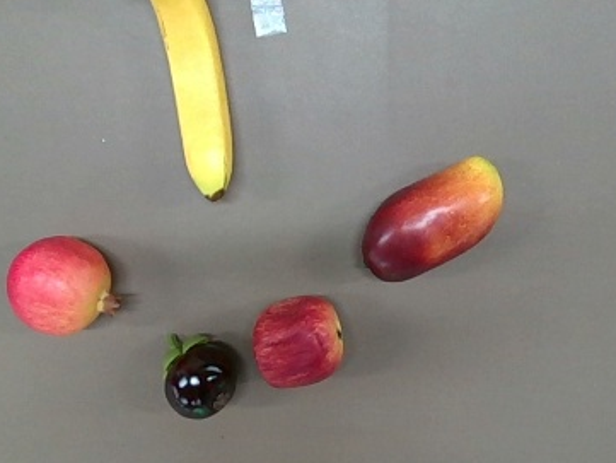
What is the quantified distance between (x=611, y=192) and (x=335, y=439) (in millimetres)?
312

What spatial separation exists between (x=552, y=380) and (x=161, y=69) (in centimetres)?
41.7

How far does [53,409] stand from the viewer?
57.9 cm

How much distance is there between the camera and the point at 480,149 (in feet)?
1.752

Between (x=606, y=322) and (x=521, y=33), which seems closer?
(x=521, y=33)

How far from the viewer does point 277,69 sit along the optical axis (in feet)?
1.716

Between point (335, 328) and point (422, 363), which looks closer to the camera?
point (335, 328)

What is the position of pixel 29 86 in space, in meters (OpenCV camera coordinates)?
(-0.224, -0.117, 0.525)

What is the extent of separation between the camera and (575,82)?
52.4 cm

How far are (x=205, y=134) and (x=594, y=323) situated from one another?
35.7cm

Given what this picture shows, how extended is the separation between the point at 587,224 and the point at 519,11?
0.179 metres

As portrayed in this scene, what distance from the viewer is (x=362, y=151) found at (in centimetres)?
53.5

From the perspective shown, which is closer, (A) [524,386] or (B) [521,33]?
(B) [521,33]

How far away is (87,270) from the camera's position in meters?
0.502

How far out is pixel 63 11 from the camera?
51.4cm

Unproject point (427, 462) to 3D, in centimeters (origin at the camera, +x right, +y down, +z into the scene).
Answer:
(10.6, 20.4, 58.6)

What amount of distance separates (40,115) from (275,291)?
0.240 metres

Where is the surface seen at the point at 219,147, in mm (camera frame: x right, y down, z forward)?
(-67, -63, 495)

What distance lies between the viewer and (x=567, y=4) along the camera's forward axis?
1.683 feet

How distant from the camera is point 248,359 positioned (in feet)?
1.867

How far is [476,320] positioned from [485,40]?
0.227 metres
